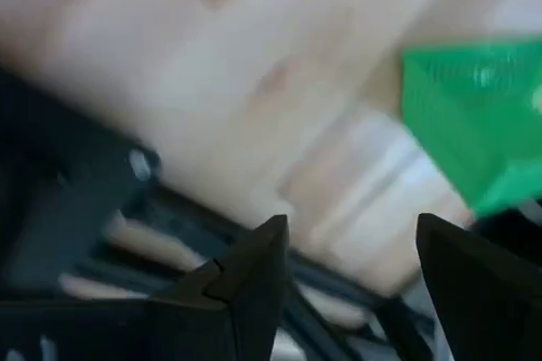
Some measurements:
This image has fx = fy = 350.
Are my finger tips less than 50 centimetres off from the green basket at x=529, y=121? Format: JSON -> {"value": true}
